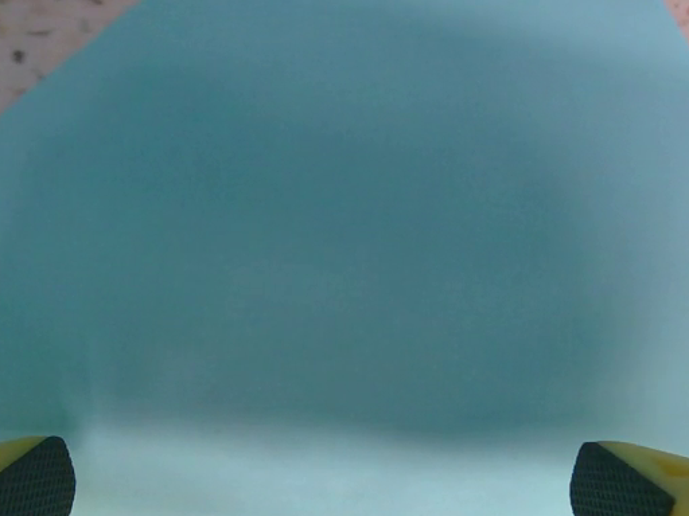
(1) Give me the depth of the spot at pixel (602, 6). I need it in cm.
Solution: I'd say 10 centimetres.
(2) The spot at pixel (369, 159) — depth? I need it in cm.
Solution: Close to 10 centimetres.
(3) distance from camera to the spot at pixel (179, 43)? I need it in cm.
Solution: Estimated at 9 centimetres.
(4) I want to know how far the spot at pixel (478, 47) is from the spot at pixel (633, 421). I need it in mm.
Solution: Around 81 millimetres.
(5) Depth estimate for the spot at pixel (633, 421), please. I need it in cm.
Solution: 11 centimetres.
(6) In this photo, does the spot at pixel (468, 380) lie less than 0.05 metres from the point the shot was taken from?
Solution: no
